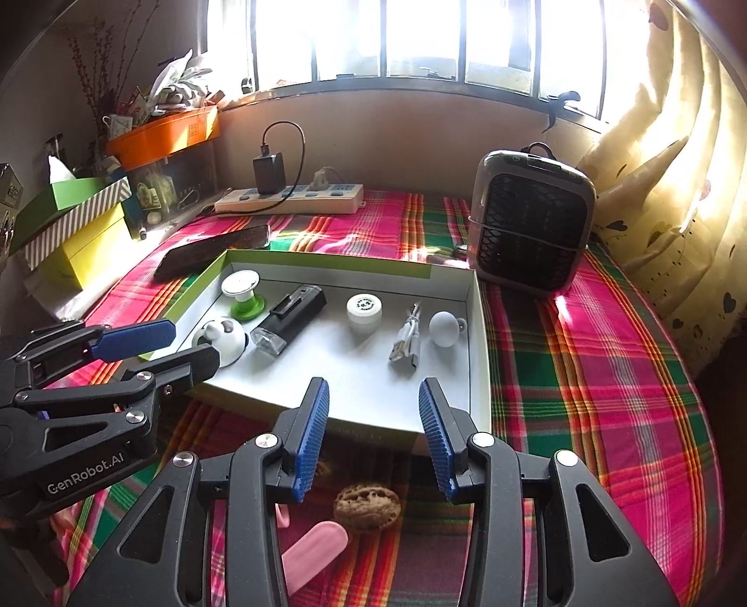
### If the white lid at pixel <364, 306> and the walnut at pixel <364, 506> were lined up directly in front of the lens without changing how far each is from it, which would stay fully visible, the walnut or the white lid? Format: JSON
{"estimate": "the walnut"}

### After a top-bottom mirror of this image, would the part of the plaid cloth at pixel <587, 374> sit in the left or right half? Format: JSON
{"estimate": "right"}

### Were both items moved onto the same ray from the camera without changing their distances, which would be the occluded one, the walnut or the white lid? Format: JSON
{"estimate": "the white lid"}

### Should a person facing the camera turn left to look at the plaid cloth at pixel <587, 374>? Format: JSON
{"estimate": "yes"}

